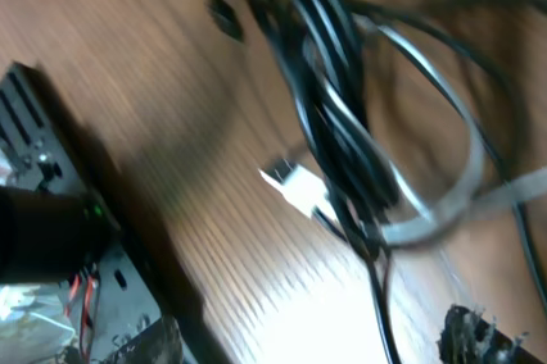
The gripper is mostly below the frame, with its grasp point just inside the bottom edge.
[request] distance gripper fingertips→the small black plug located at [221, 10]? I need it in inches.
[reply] ~11.2 in
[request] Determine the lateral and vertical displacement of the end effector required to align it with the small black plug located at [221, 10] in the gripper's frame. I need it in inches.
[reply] 2.4 in left; 2.9 in up
